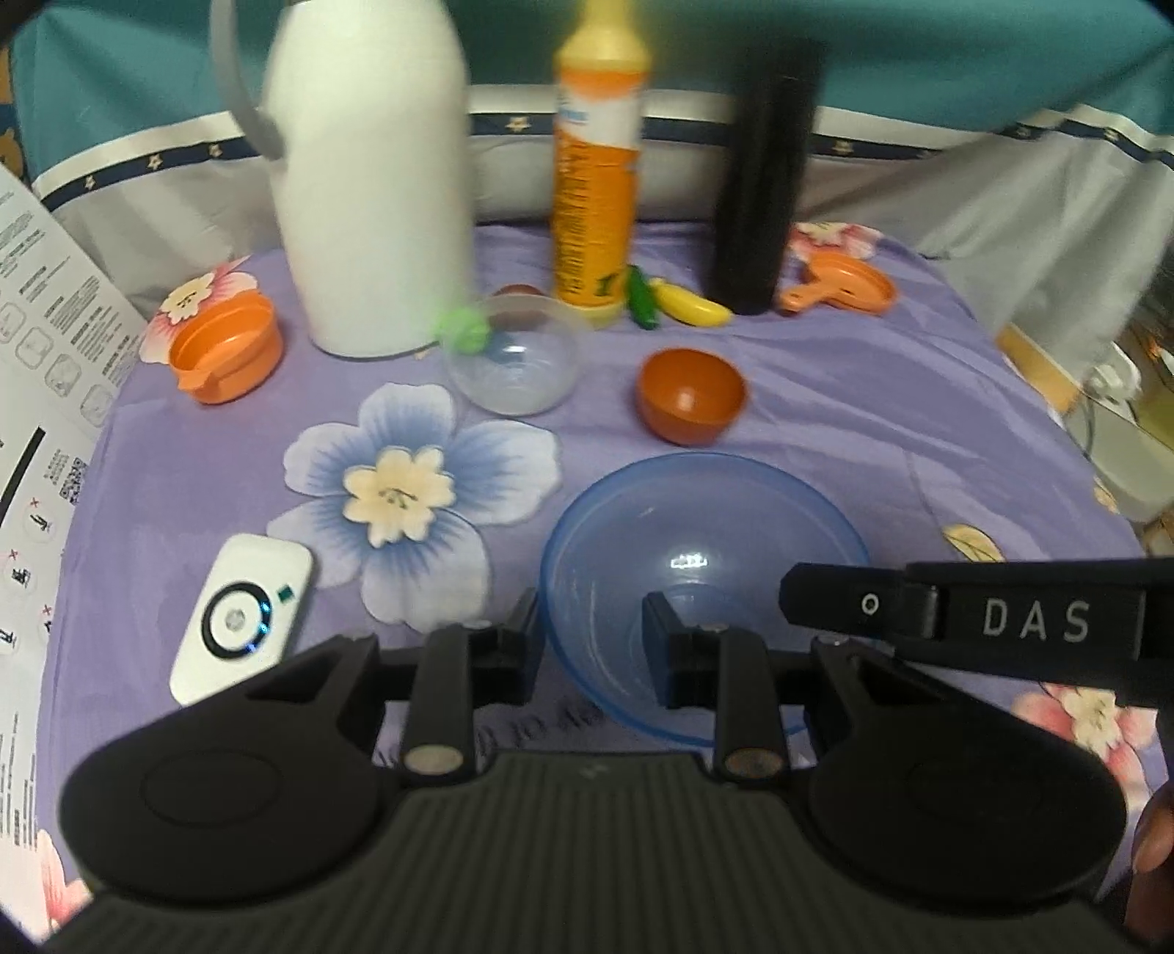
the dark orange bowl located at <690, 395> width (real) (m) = 0.062
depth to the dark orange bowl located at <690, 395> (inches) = 13.0
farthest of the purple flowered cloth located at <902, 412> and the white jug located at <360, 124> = purple flowered cloth
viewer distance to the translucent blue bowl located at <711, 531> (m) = 0.171
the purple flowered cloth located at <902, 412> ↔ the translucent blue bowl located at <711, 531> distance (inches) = 10.7
